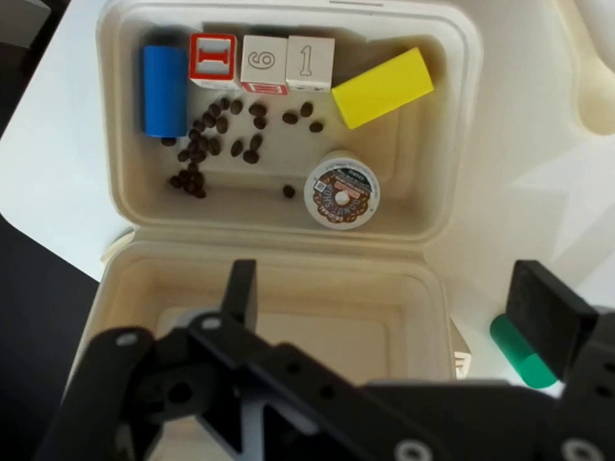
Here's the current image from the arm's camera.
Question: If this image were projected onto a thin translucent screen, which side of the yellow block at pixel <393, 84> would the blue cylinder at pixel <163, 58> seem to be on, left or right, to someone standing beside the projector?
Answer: left

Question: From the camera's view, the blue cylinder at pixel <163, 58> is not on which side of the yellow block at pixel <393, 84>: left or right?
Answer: right

